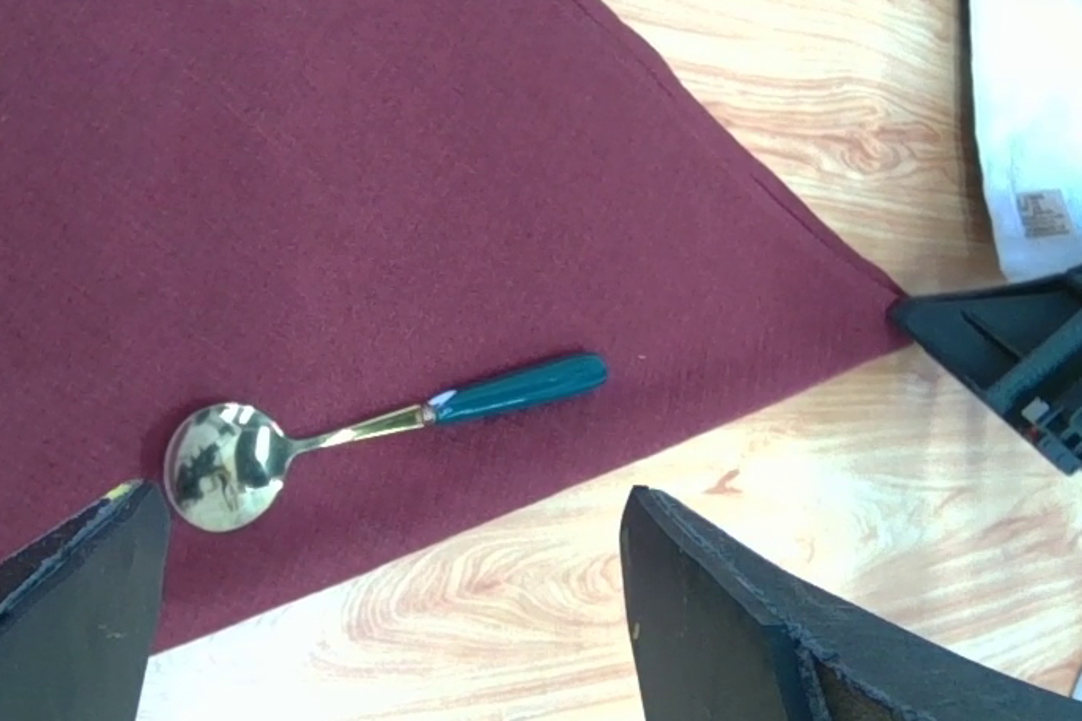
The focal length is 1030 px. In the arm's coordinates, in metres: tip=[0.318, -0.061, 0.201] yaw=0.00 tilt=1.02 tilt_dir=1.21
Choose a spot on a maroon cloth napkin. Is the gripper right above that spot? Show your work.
Maroon cloth napkin: at (134, 114)
Spot straight below the gripper: (89, 465)
Error right in the picture: about 0.010 m
Error up in the picture: about 0.111 m
Picture right, in the arm's axes = (cos(yaw), sin(yaw)) = (cos(0.00), sin(0.00)) = (1.000, 0.000)
Picture up, in the arm's axes = (-sin(yaw), cos(yaw)) = (0.000, 1.000)
Move = error right * picture right + error up * picture up = 0.010 * (1.000, 0.000) + 0.111 * (0.000, 1.000) = (0.010, 0.111) m
Target = tip + move = (0.318, -0.061) + (0.010, 0.111) = (0.328, 0.050) m
Distance to move = sqrt(0.010^2 + 0.111^2) = 0.111 m
Lined up (within 0.02 m)? 0.111 >= 0.02, so no
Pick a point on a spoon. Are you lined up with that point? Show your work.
Spoon: at (232, 452)
Spot straight below the gripper: (89, 465)
Error right in the picture: about 0.044 m
Error up in the picture: about 0.004 m
Picture right, in the arm's axes = (cos(yaw), sin(yaw)) = (cos(0.00), sin(0.00)) = (1.000, 0.000)
Picture up, in the arm's axes = (-sin(yaw), cos(yaw)) = (0.000, 1.000)
Move = error right * picture right + error up * picture up = 0.044 * (1.000, 0.000) + 0.004 * (0.000, 1.000) = (0.044, 0.004) m
Target = tip + move = (0.318, -0.061) + (0.044, 0.004) = (0.362, -0.057) m
Distance to move = sqrt(0.044^2 + 0.004^2) = 0.044 m
Lined up (within 0.02 m)? 0.044 >= 0.02, so no
